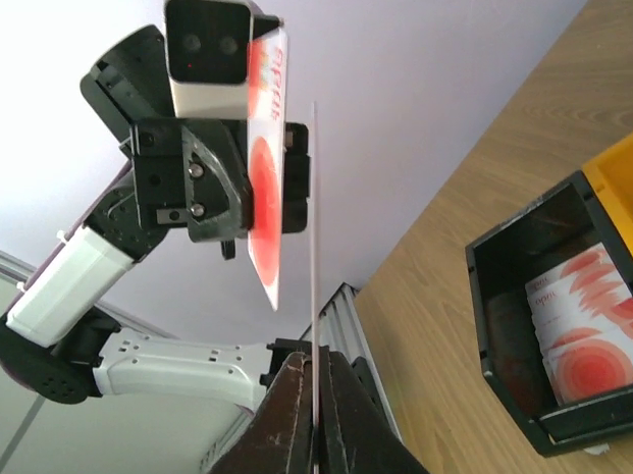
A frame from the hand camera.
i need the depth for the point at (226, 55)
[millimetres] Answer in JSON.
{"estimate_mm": 206}
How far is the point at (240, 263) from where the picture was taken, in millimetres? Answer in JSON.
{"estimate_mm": 740}
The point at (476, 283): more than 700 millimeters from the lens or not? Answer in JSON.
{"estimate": false}
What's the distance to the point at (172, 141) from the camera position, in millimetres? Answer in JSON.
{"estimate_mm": 213}
